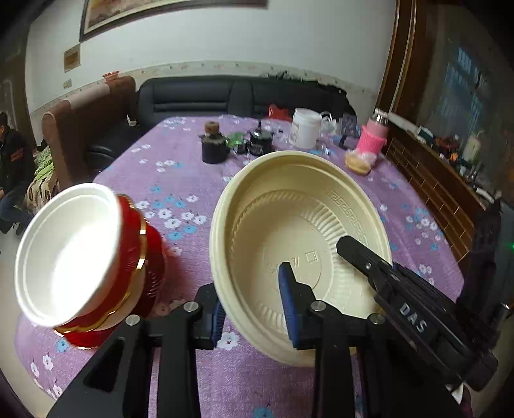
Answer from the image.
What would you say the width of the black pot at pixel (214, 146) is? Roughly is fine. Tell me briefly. Best guess: 6 centimeters.
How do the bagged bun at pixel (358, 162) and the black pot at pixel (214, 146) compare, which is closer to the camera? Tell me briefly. The black pot is nearer the lens.
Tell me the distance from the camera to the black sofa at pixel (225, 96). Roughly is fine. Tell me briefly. Estimated at 128 centimeters.
